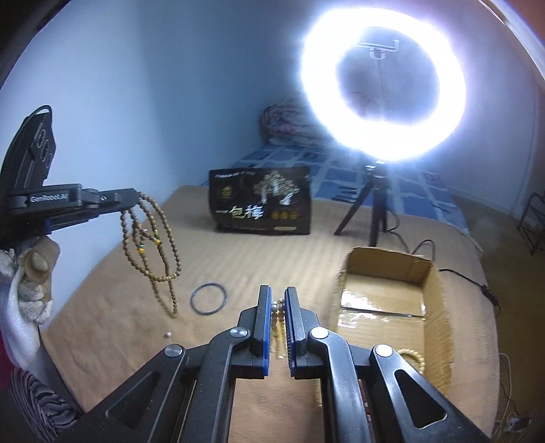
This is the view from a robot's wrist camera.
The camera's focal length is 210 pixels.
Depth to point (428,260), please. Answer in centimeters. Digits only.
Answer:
29
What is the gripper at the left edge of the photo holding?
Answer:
a string of beads
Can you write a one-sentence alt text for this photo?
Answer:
Two grippers work over a table with beaded strands, a divided tan box and a bright ring light.
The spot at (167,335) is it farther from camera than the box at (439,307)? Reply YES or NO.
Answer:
YES
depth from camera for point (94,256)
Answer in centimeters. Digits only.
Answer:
46
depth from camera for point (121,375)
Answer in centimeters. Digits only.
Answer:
23
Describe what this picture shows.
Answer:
Dark gripper fingers reach over a light table holding a divided tan box, a black patterned box, a dark ring and a lit ring light on a stand, while another gripper on the left holds up a beaded strand.
